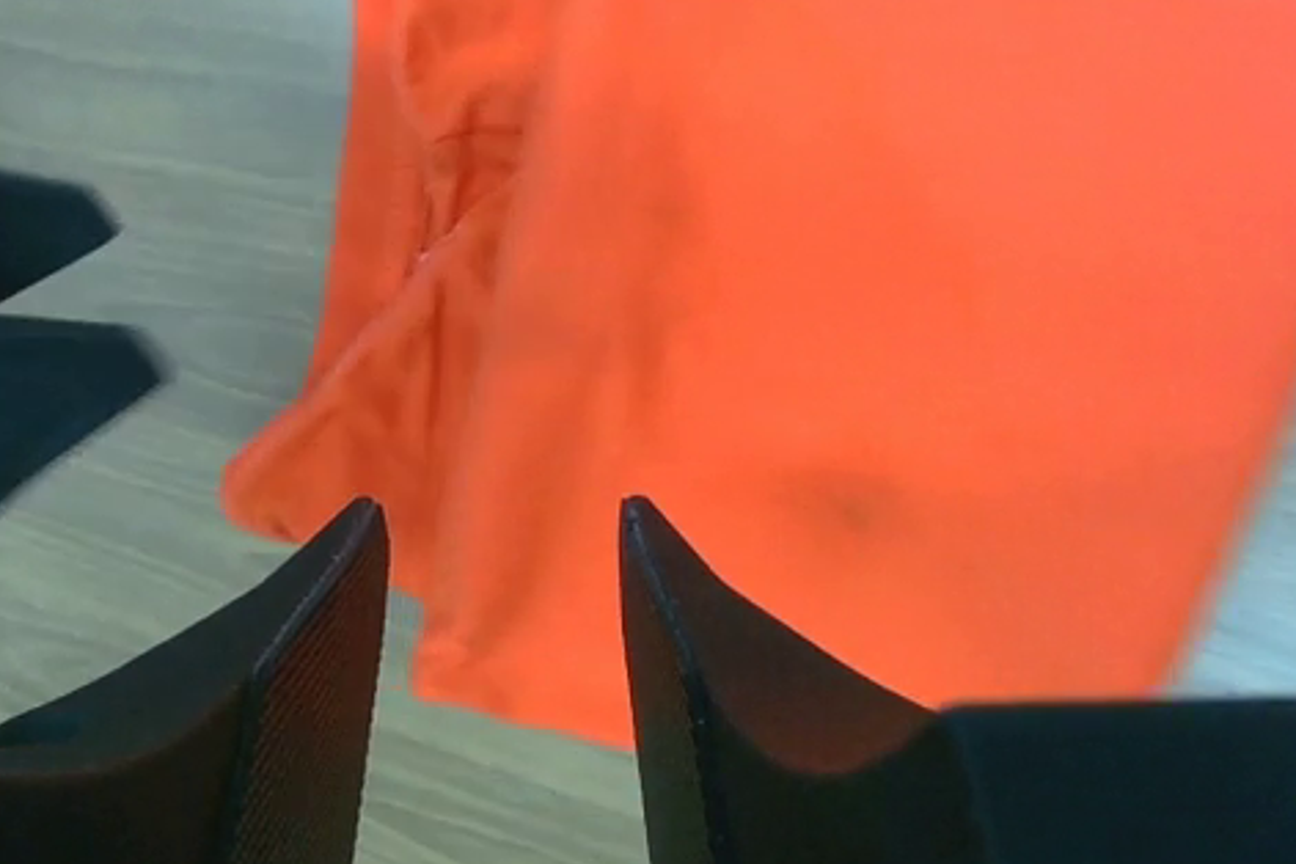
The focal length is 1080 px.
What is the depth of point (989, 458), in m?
0.24
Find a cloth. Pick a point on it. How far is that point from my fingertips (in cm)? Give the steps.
Where the fingertips would meet: pixel (497, 526), depth ≈ 14.9 cm
Cloth: pixel (903, 232), depth ≈ 24.5 cm
Ahead = object depth - fingertip depth = 24.5 - 14.9 = 9.6 cm
Right of the fingertips ≈ 8.8 cm
Down from the fingertips ≈ -5.4 cm
Total distance = √(ahead² + right² + down²) = √(9.6² + 8.8² + (-5.4)²) = 14.1 cm
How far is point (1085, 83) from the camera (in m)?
0.23
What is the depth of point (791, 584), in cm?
25.6
